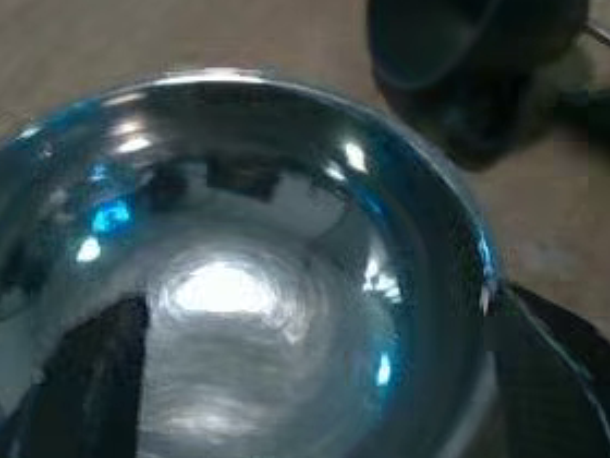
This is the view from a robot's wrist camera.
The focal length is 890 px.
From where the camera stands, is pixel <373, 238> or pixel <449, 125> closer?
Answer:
I'd say pixel <373, 238>.
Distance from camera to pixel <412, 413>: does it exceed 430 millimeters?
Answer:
nope
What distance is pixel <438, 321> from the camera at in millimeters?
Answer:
Somewhere near 262 millimeters.
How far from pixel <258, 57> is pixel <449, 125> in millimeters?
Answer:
Somewhere around 96 millimeters.
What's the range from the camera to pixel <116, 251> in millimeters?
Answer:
The camera is 293 millimeters from pixel <116, 251>.
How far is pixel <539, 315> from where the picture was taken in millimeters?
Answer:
Roughly 98 millimeters from the viewpoint.
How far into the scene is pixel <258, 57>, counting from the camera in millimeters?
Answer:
The camera is 393 millimeters from pixel <258, 57>.
